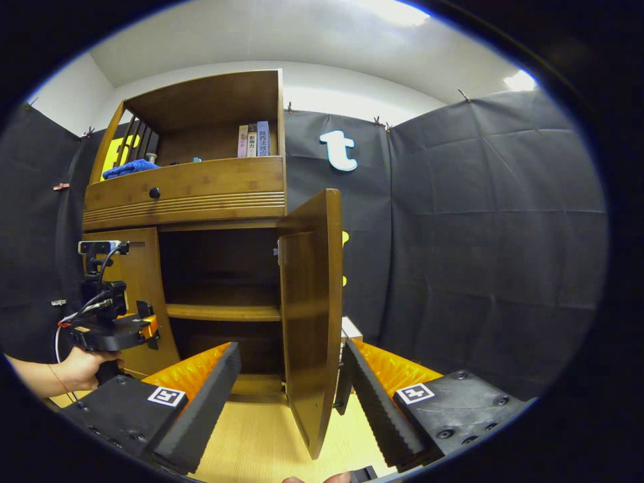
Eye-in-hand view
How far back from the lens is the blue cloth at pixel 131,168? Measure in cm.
It's roughly 34.1 centimetres from the lens.

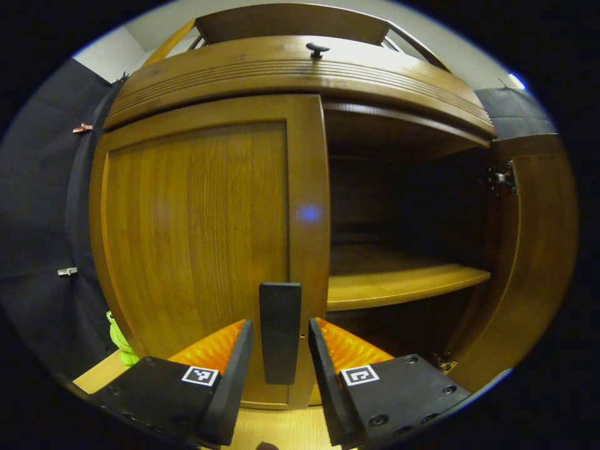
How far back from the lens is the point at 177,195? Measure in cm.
It's roughly 15.5 centimetres from the lens.

